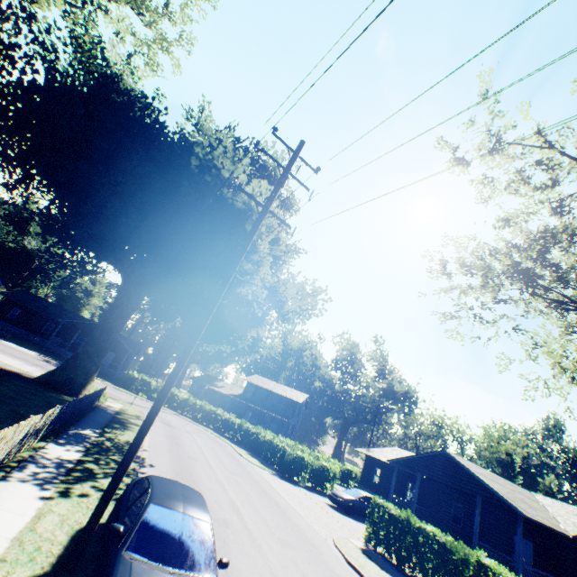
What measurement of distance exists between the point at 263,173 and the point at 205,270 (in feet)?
42.7

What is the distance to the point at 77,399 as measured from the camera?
41.5 ft

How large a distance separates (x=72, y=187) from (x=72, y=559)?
15.8 metres

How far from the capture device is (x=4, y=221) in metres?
52.3

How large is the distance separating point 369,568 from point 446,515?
19138 millimetres

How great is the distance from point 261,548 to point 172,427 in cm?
1758

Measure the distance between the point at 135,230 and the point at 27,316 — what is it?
122 ft

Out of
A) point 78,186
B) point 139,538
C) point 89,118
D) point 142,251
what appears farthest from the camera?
point 142,251

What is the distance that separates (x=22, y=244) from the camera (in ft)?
170

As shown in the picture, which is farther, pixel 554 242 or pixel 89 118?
pixel 89 118

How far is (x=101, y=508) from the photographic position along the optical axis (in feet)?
17.8

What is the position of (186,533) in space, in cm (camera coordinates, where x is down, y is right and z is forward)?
(439, -184, 518)

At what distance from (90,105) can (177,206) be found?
22.0 feet

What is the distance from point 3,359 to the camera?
70.2 feet

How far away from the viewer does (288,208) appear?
29.2m

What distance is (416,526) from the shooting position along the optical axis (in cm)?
1358

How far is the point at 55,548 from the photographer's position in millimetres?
5461

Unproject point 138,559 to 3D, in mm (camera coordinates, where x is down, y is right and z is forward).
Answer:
(4127, -2287, 4395)

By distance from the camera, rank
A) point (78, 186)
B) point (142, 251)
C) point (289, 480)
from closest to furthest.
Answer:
point (78, 186) < point (142, 251) < point (289, 480)

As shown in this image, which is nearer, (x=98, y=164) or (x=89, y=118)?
(x=98, y=164)

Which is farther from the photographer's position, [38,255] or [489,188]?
[38,255]

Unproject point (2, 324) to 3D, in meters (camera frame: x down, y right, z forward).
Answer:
(5.38, -43.25, 43.59)

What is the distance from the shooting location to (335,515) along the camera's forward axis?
1872 centimetres
